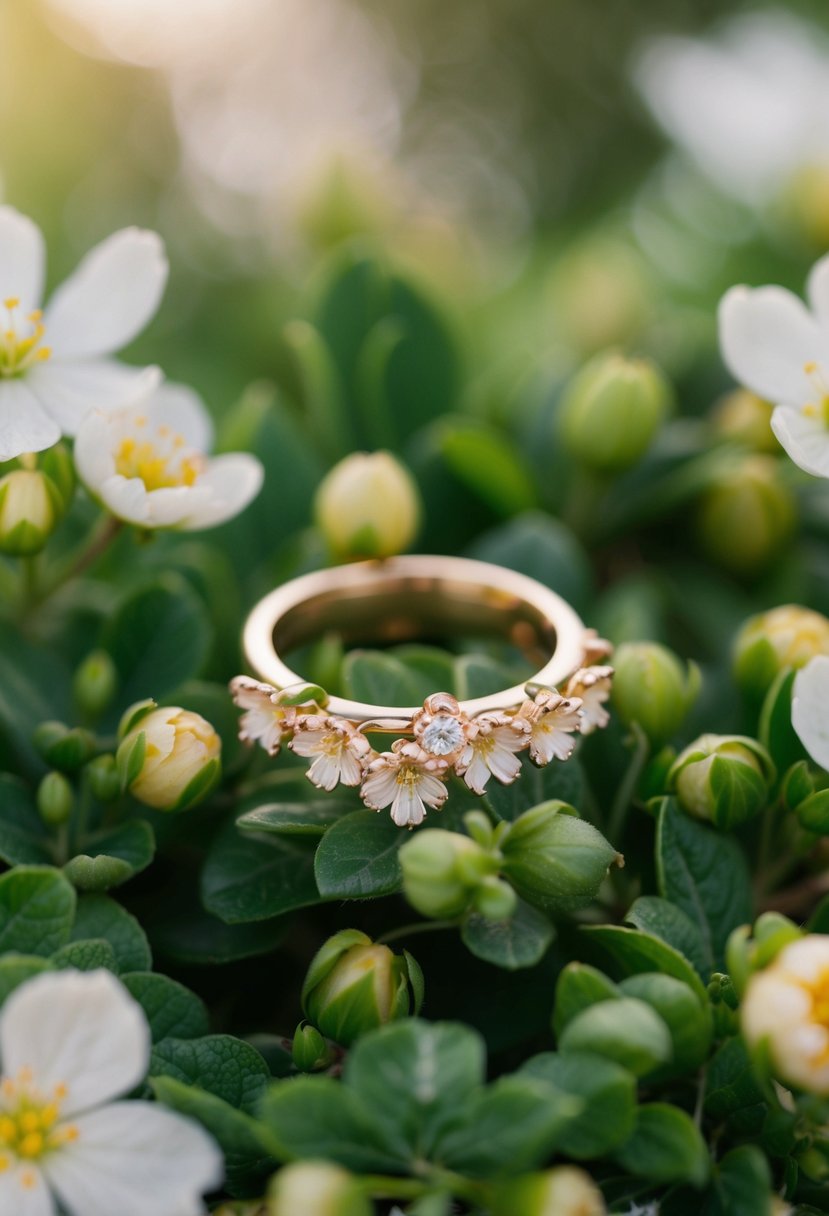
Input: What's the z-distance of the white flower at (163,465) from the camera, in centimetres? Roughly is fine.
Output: 12 centimetres
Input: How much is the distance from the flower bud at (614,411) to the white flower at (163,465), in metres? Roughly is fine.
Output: 0.03 metres
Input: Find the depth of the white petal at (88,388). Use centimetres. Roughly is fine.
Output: 13 centimetres
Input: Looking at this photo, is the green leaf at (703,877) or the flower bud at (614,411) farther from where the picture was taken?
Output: the flower bud
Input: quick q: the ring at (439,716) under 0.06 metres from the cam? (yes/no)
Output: no
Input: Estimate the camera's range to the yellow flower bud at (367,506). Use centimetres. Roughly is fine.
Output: 13 centimetres
